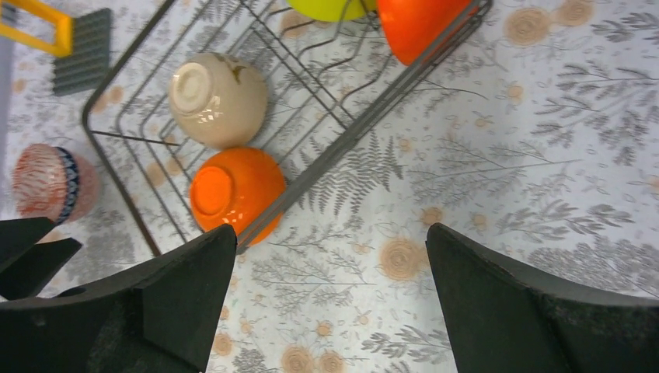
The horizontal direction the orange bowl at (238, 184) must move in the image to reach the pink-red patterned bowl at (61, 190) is left.
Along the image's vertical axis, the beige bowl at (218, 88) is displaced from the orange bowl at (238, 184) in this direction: up.
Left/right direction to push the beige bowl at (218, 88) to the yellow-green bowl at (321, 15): right.
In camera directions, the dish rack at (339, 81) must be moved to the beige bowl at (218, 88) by 12.8 cm left, 2.2 cm down and 4.4 cm back.
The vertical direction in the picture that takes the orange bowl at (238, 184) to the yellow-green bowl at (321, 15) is up.
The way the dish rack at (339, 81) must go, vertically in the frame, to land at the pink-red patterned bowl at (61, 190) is down.
